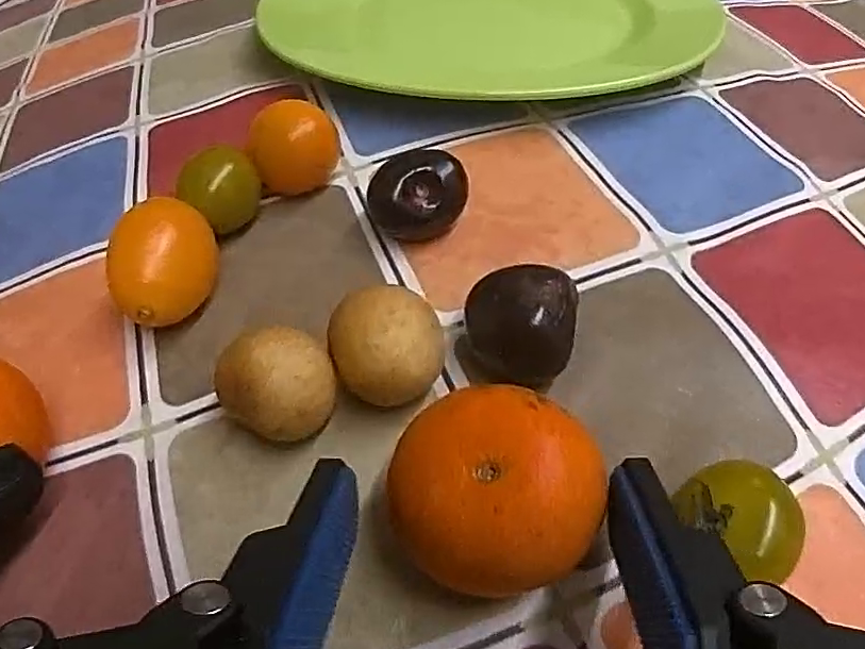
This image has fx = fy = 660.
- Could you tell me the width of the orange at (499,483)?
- Around 3.9 centimetres across.
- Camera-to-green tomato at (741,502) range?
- Roughly 11.1 centimetres from the viewpoint.
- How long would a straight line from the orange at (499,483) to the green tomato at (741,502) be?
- Estimated: 4.6 centimetres.
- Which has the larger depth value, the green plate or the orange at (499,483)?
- Looks like the green plate.
